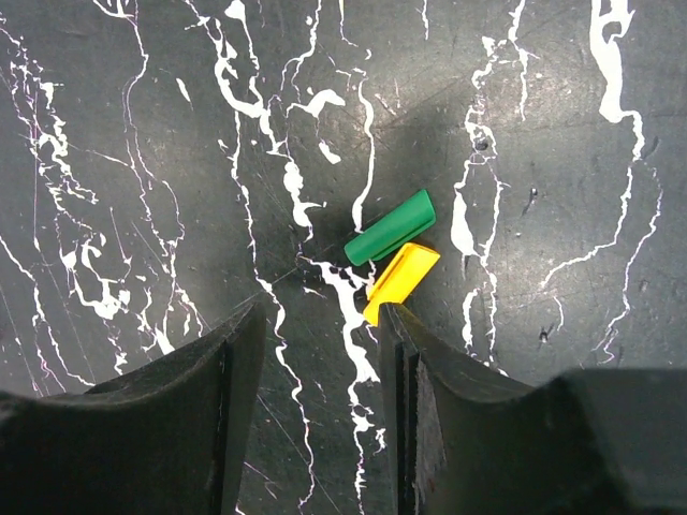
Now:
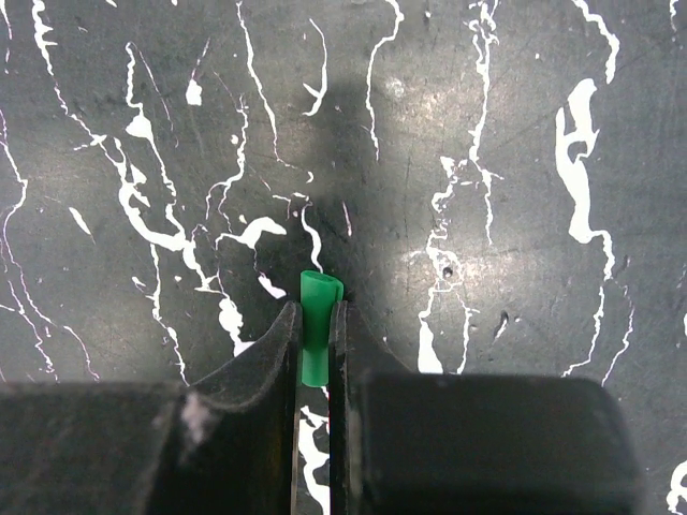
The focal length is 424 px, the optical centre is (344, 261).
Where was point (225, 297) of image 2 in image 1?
[290, 161]
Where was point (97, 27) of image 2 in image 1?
out of view
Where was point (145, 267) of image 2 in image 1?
[229, 131]
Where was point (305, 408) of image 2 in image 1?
[348, 268]
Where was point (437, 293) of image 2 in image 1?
[472, 165]
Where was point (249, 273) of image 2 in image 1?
[312, 139]
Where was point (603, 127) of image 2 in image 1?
[639, 7]
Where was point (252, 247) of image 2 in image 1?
[316, 116]
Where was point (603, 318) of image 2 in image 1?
[631, 199]
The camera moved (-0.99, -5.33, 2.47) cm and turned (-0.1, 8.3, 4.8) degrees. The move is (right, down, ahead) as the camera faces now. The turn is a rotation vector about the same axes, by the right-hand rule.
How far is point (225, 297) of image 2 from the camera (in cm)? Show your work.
Match in image 1: (290, 161)
Lens distortion: small
Corrected for the turn = (290, 161) rotated by (0.1, -8.3, -4.8) degrees = (217, 165)
Disparity in y = 165 - 297 = -132 px
Pixels from centre = 165 - 261 = -96 px
Depth = (focal length * move down - pixels from centre * move ahead) / disparity = (424 * (-5.33) - (-96) * 2.47) / (-132) = (-2259.92 - (-237.12)) / (-132) = -2022.8 / (-132) = 15.3 cm
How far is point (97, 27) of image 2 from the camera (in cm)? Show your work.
Match in image 1: out of view, so can't triangulate
Depth by eye ≈ 12.6 cm
